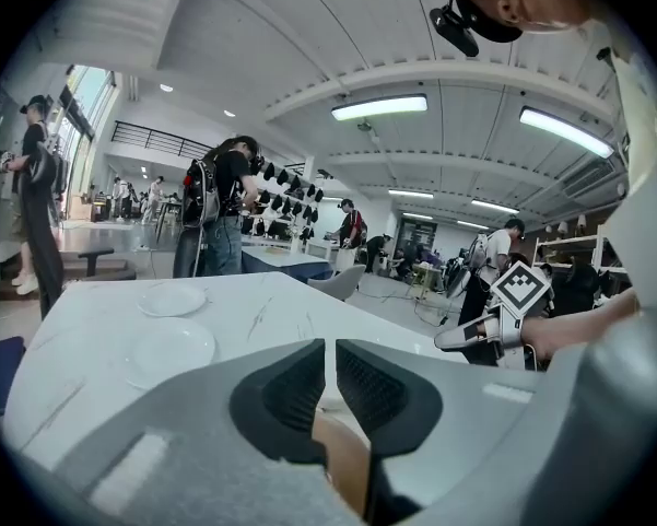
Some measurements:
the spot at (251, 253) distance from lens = 1.41 m
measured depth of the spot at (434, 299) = 3.42 m
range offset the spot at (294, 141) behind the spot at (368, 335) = 2.55 m
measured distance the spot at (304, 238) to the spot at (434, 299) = 3.21 m
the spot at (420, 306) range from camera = 2.80 m
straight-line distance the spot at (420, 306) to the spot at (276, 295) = 3.07 m
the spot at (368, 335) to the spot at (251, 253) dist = 1.33 m
